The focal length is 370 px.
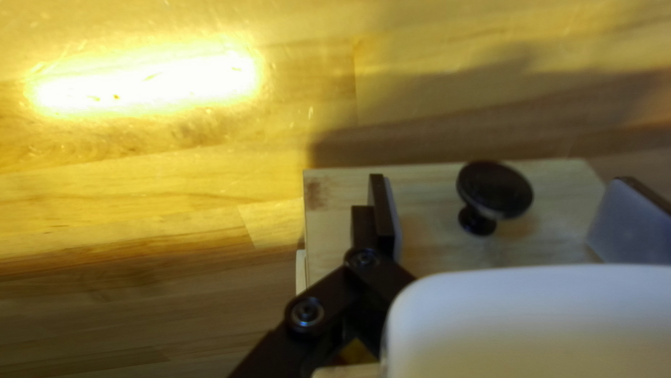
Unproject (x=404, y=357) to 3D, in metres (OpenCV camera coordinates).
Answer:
(0.012, 0.029, 0.064)

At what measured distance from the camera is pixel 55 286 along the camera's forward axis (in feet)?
0.853

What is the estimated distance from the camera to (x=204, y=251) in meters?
0.248

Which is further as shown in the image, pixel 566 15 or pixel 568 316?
pixel 566 15

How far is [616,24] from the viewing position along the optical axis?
158mm

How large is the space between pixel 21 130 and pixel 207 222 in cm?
9.8

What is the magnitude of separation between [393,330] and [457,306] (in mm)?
13

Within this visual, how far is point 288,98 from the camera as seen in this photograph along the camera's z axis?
16.7cm

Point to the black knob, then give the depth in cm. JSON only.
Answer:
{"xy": [494, 190], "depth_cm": 14.9}

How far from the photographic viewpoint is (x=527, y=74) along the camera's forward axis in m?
0.172

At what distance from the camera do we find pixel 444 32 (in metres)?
0.152

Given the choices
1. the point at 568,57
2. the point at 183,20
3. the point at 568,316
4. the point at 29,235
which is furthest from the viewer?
the point at 29,235

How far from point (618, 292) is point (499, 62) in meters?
0.123

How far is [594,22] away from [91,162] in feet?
0.780

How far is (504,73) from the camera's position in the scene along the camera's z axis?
17.0 centimetres

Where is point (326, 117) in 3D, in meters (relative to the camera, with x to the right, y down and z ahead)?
(-0.004, -0.036, 0.177)

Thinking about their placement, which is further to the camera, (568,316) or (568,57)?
(568,57)

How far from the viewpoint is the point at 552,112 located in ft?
0.624
